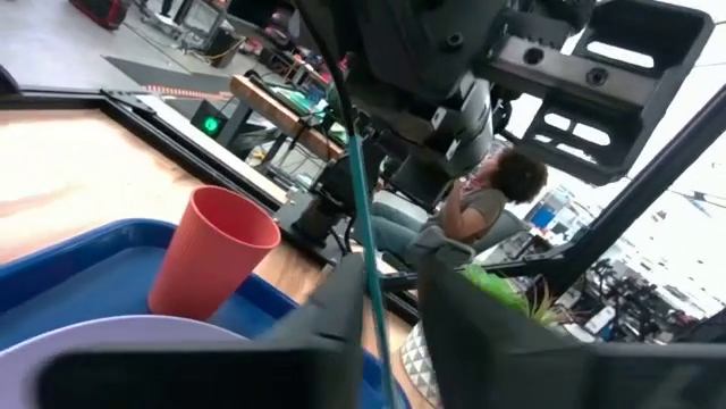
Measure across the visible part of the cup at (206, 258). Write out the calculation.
Physical size ≈ 6.5 cm
Endpoints: (171, 243), (248, 277)
Apparent size = sqrt((248 - 171)^2 + (277 - 243)^2) = 84 px
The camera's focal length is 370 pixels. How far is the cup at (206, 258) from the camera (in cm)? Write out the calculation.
Depth = focal length * physical size / apparent size = 370 * 6.5 / 84 = 28.6 cm
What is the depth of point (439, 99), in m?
0.148
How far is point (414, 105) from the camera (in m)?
0.164
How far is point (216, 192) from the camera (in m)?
0.317
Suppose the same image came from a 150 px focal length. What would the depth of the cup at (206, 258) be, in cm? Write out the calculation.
Depth = focal length * physical size / apparent size = 150 * 6.5 / 84 = 11.6 cm
